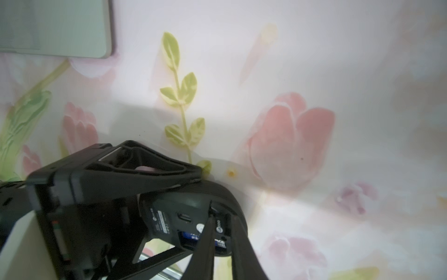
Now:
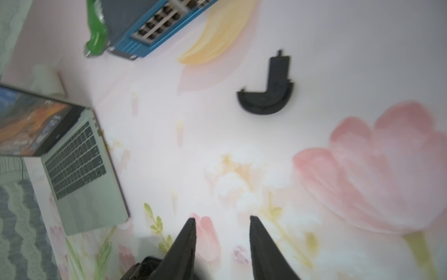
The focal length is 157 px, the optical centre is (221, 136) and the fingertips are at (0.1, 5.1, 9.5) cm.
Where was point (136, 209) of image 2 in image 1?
[137, 42]
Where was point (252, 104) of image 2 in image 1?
out of view
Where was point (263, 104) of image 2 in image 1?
out of view
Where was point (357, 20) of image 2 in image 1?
out of view
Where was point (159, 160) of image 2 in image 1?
out of view
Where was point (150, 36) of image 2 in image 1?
out of view
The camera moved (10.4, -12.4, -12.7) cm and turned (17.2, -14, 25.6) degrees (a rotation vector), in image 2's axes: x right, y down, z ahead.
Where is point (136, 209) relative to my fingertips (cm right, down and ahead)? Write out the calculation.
In image 1: (137, 42)
Lens distortion: small, but non-square pixels can throw off triangulation
Depth by eye: about 28.7 cm
Right of the camera: about -15.6 cm
Down from the camera: about 12.4 cm
Offset = (right, down, depth) - fingertips = (-15.6, 12.4, 28.7) - (0.1, 5.1, 9.5) = (-15.7, 7.3, 19.2) cm
Between the fingers? no
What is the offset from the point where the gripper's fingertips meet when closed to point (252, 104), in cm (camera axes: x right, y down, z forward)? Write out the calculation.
In image 1: out of view, so can't triangulate
Depth by eye: about 16.6 cm
Right of the camera: about 3.3 cm
Down from the camera: about -3.2 cm
Offset = (right, down, depth) - fingertips = (3.3, -3.2, 16.6) - (0.1, 5.1, 9.5) = (3.2, -8.3, 7.1) cm
Between the fingers? no
